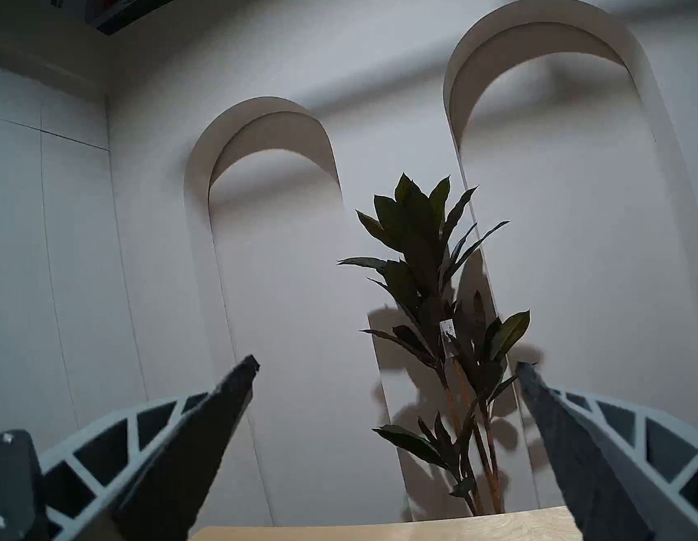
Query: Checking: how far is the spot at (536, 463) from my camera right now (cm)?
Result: Roughly 152.0 cm
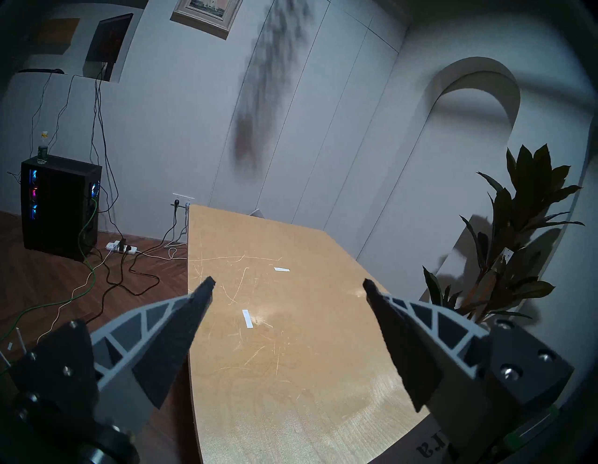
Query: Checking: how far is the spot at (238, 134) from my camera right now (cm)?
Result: Roughly 168.8 cm
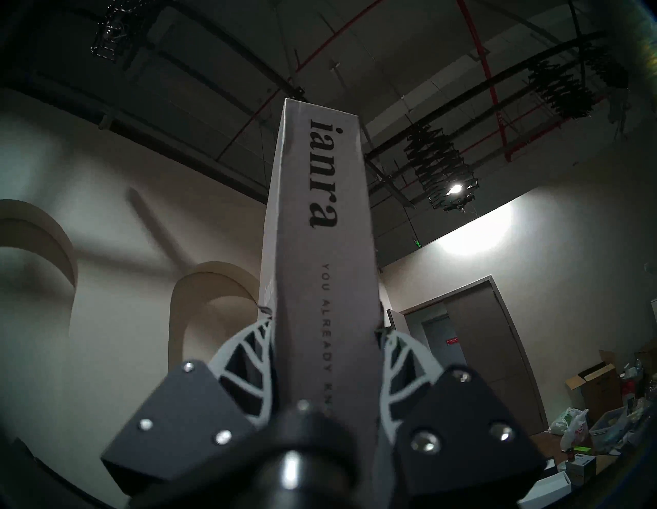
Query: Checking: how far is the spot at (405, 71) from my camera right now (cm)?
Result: Roughly 330.0 cm
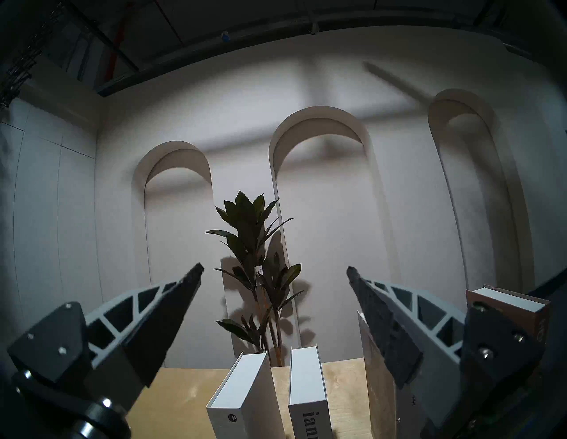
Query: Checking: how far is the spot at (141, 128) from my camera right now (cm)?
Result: Roughly 187.6 cm
